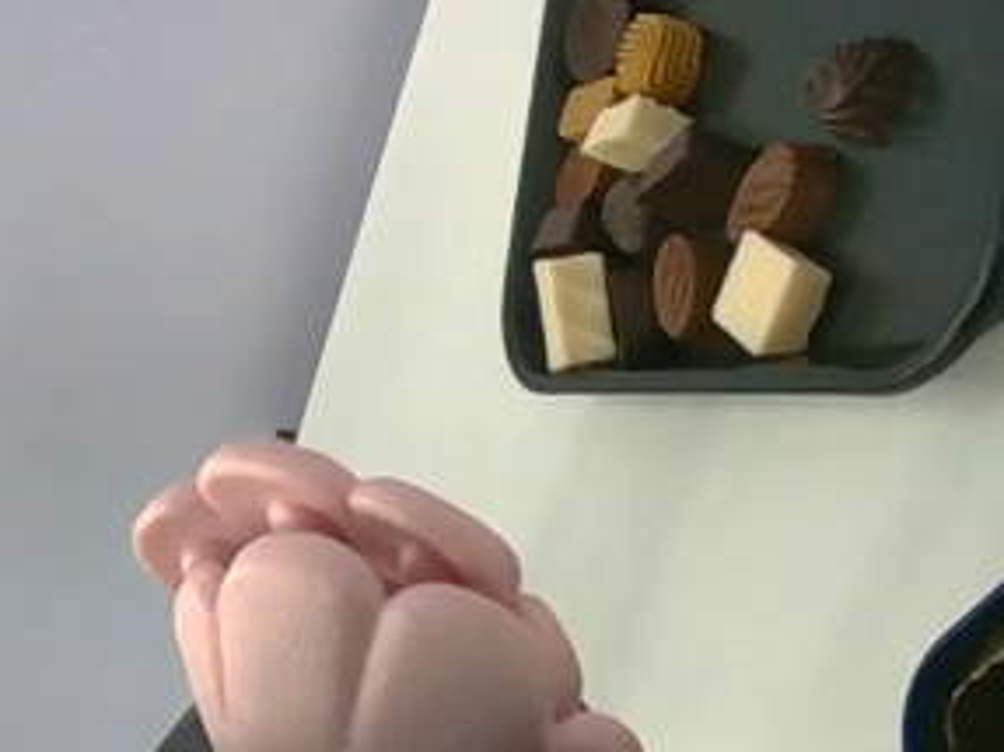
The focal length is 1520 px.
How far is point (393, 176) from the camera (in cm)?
71.5
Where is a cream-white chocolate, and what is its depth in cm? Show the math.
Position in the image: (575, 292)
Edge pixels: (569, 255), (583, 366)
Span in the image = √((583 - 569)² + (366 - 255)²) = 112 px
Real span ≈ 3.5 cm
Distance = focal length · real span / span in the image = 1520 · 3.5 / 112 = 47.5 cm
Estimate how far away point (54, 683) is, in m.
0.881
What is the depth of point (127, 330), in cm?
78.6
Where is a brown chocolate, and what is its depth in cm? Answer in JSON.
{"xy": [781, 204], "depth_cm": 40.0}
